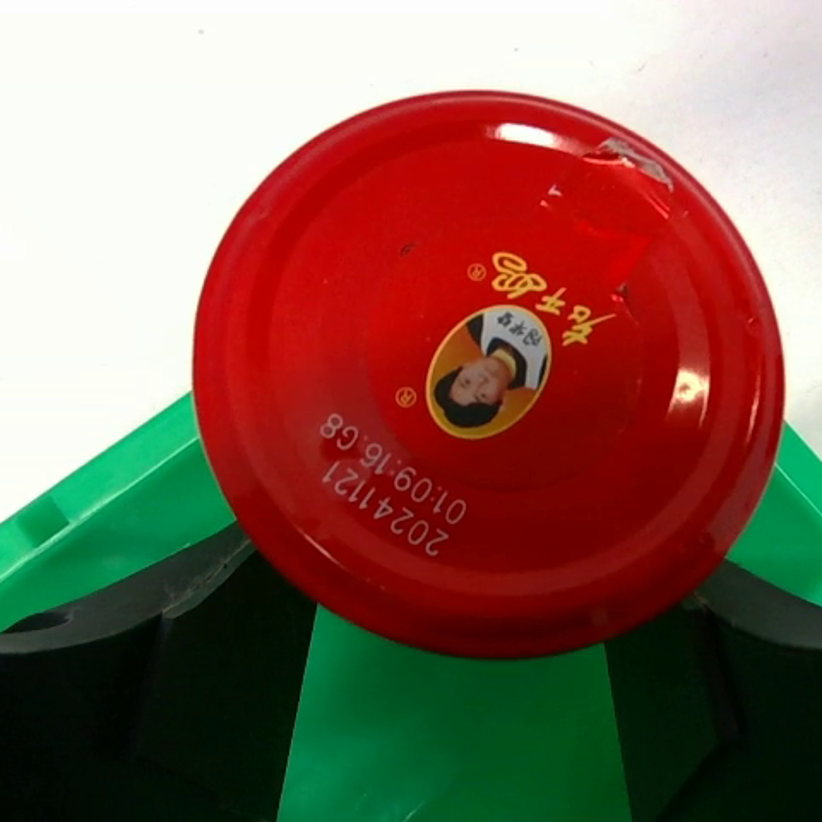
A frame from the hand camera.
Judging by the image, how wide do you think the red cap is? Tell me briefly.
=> That'd be about 6.2 centimetres.
